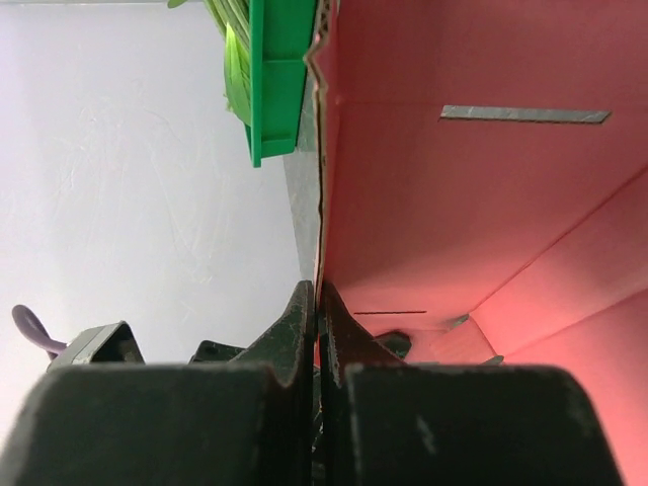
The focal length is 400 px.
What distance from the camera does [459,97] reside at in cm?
8.3

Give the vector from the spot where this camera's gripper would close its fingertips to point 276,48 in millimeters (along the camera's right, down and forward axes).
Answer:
(-42, -207, 232)

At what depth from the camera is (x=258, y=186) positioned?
0.722 meters

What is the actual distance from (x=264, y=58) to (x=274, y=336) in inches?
14.17

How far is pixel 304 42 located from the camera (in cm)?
38.5

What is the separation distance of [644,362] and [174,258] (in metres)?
0.683

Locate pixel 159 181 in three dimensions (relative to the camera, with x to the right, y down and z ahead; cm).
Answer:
(-28.5, -10.8, 69.1)

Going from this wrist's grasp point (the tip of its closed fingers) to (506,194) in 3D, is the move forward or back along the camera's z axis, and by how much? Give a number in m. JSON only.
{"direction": "back", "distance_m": 0.041}

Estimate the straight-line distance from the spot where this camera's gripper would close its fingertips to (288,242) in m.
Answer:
0.588

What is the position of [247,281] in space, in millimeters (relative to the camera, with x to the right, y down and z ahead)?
(-136, 70, 723)

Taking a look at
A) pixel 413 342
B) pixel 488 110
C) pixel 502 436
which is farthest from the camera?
pixel 413 342

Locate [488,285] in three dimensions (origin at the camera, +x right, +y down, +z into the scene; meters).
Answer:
(0.067, 0.017, 0.158)

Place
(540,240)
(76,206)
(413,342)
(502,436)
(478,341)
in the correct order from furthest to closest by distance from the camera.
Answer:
(76,206) > (413,342) > (478,341) > (540,240) > (502,436)

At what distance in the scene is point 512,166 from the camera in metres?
0.099

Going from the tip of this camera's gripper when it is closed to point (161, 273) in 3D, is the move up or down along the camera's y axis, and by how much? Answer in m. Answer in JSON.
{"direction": "down", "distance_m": 0.035}

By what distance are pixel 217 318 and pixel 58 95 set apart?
0.459 meters

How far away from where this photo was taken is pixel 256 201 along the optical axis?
0.723 meters

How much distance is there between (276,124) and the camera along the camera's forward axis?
19.01 inches

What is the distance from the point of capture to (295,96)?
1.478ft

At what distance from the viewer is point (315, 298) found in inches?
5.05

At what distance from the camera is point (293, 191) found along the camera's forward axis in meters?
0.621

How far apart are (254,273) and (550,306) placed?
2.040 ft

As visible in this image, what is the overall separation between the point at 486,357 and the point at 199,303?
0.607 meters

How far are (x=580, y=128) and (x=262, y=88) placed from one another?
15.00 inches

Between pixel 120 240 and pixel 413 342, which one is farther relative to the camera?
pixel 120 240

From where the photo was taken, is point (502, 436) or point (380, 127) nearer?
point (502, 436)

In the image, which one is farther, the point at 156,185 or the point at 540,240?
the point at 156,185
